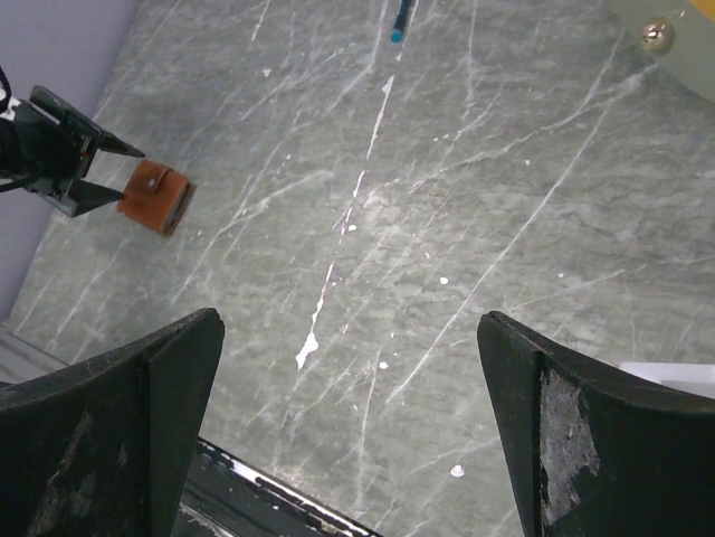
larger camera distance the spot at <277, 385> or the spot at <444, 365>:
the spot at <277, 385>
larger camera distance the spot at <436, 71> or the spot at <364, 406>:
the spot at <436, 71>
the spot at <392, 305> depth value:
0.413 meters
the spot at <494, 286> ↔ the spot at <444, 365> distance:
0.081 meters
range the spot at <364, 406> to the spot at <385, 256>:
0.141 meters
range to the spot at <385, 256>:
0.428 meters
